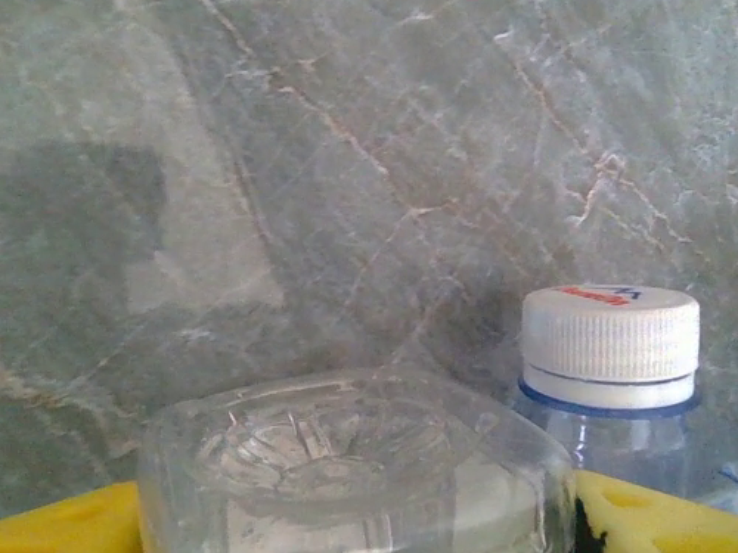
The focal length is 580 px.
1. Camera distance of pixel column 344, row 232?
Somewhere near 0.120 meters.
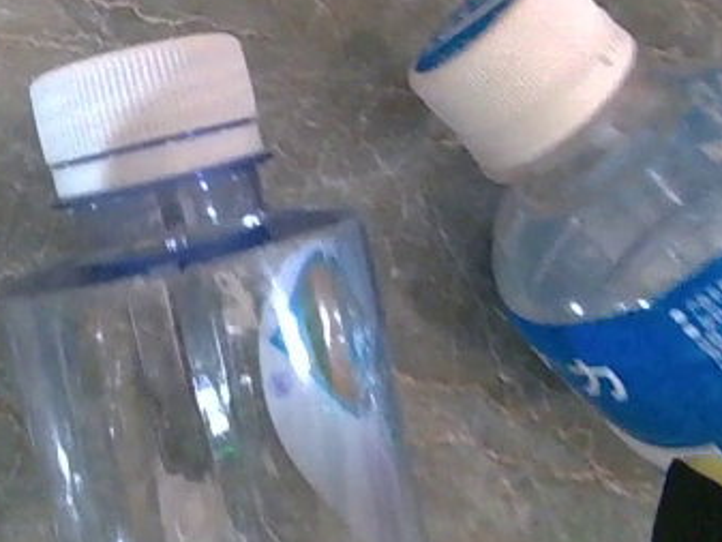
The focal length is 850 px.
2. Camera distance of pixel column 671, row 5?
Somewhere near 0.195 meters.
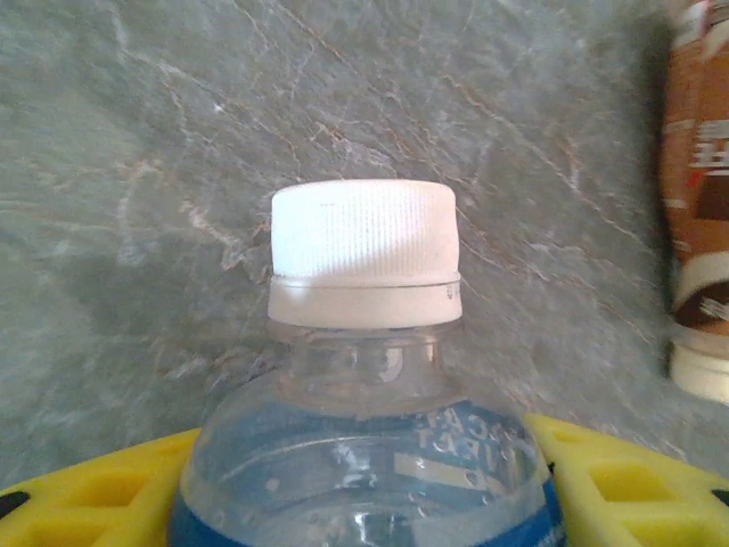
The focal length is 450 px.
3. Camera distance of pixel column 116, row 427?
Somewhere near 0.112 meters.
